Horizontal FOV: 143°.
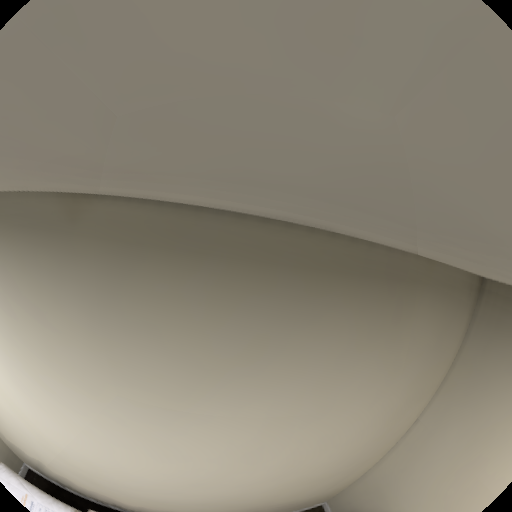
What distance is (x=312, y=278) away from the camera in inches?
13.71

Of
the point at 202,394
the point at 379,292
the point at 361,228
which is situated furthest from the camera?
the point at 379,292

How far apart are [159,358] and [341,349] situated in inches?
14.76

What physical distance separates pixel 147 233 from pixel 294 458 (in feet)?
2.771

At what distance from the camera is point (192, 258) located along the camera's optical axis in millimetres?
302

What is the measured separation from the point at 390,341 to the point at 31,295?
0.864 meters

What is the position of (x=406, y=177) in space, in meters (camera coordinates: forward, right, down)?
(0.038, 0.036, -0.019)

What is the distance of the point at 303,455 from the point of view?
18.93 inches

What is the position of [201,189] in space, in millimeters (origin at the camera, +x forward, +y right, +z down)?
(127, -36, -44)

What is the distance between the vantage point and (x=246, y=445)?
1.338 ft

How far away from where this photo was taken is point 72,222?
0.247 meters

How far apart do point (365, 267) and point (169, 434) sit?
24.40 inches

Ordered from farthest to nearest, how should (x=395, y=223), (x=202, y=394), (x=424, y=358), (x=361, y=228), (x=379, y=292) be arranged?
(x=424, y=358)
(x=379, y=292)
(x=202, y=394)
(x=361, y=228)
(x=395, y=223)

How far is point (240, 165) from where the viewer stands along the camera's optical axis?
6.3cm

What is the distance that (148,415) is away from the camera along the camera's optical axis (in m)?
0.333

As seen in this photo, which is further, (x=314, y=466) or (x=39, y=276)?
(x=314, y=466)

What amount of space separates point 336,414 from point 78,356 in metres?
0.687

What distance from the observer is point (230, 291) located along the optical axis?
1.058 ft

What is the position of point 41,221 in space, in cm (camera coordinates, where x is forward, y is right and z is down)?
(22.8, -39.7, -6.4)

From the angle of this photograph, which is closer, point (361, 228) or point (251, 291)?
point (361, 228)

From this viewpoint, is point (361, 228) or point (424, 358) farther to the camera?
point (424, 358)

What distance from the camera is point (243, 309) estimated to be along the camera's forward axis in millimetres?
332

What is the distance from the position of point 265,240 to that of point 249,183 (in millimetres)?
232
